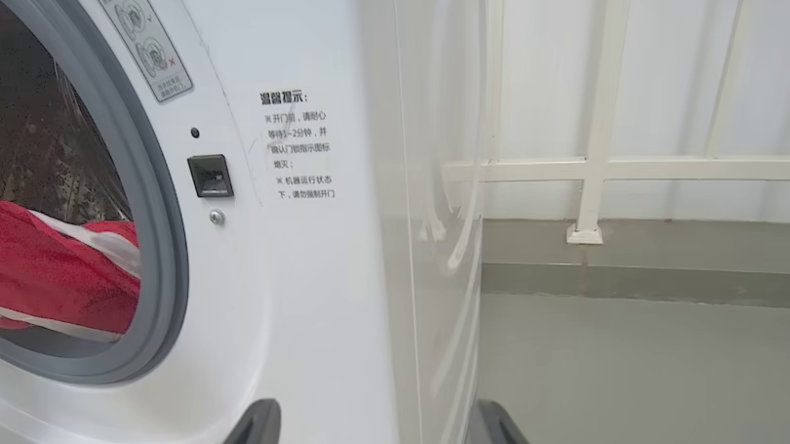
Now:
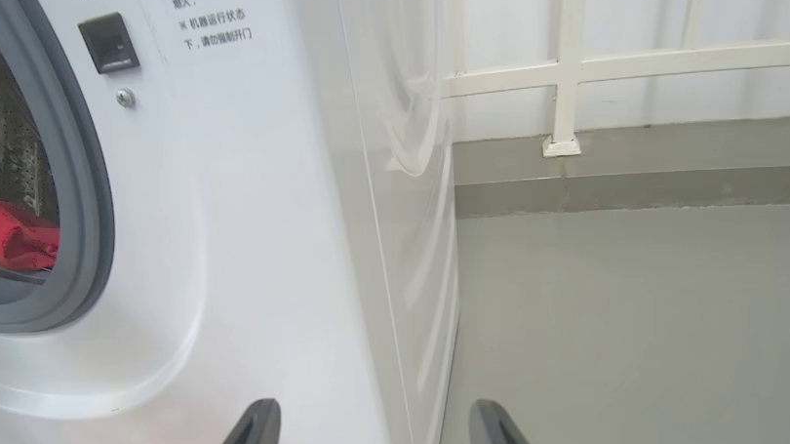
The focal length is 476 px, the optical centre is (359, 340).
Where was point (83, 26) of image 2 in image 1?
[191, 160]
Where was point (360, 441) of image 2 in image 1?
out of view
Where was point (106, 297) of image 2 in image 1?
[166, 364]
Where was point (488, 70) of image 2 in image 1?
[519, 161]
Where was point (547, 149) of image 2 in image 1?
[571, 236]
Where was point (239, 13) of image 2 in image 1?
[327, 178]
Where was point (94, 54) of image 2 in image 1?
[196, 182]
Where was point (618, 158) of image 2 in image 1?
[638, 251]
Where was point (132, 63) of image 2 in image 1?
[227, 193]
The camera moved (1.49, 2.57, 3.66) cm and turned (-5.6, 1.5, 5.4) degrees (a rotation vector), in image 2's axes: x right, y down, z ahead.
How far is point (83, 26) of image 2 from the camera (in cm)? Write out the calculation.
Match in image 1: (191, 160)
Lens distortion: too large to triangulate
Depth by eye ≈ 19.3 cm
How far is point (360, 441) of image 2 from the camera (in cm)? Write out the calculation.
Match in image 1: out of view, so can't triangulate
Depth by eye ≈ 31.2 cm
